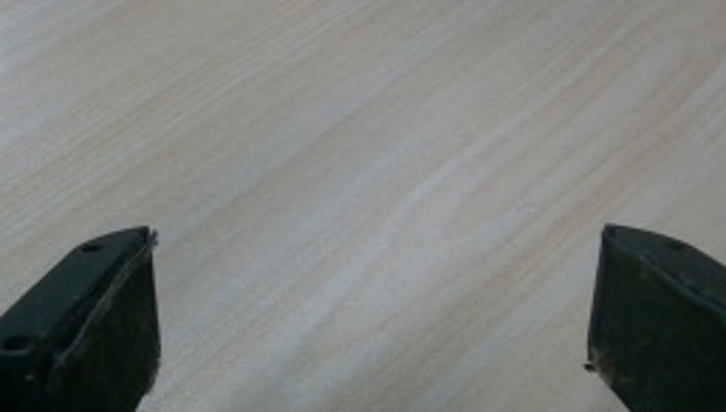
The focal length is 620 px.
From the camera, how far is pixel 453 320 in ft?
0.455

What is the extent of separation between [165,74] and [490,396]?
4.78 inches

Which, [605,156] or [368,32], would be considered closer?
[605,156]

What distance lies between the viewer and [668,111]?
176 millimetres

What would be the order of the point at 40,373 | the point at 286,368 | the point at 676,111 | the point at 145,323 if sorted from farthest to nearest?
the point at 676,111 → the point at 286,368 → the point at 145,323 → the point at 40,373

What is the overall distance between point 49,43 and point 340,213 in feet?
0.339

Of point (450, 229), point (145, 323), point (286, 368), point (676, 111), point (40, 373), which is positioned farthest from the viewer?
point (676, 111)

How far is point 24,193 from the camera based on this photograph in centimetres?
14.9

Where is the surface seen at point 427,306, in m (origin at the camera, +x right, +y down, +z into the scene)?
(0.015, 0.023, 0.140)

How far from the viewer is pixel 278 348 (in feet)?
0.435

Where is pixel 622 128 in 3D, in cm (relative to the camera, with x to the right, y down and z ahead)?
(7.1, -2.1, 17.2)

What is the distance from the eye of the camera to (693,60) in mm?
187

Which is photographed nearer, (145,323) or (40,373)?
(40,373)

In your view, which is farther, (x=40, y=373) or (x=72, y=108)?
(x=72, y=108)

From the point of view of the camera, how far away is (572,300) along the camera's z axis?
143 mm

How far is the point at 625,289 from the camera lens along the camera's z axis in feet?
0.297

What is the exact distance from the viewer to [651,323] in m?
0.084

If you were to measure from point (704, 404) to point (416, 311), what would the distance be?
7.1 centimetres

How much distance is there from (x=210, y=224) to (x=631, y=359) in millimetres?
97

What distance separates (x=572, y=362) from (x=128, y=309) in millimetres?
96

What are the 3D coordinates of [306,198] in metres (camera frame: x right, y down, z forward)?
(-0.014, -0.002, 0.153)

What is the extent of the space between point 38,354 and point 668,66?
7.22 inches

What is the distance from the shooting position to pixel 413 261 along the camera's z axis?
0.479 feet
